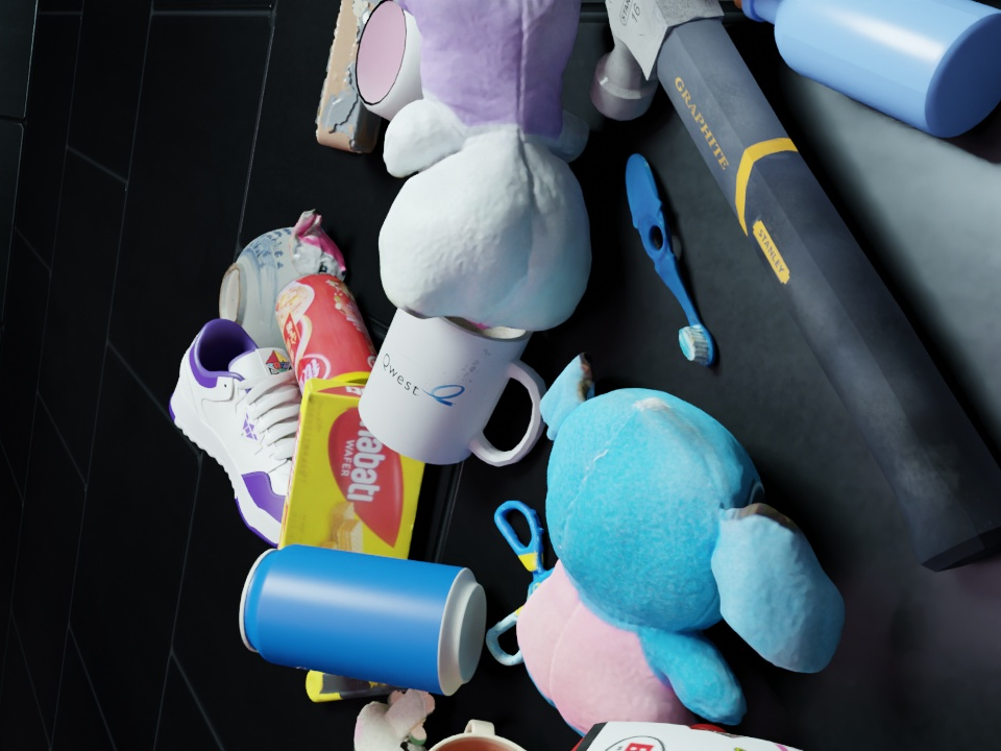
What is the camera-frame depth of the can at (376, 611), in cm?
62.2
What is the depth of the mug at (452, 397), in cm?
60.9
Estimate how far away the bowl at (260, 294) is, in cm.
91.2
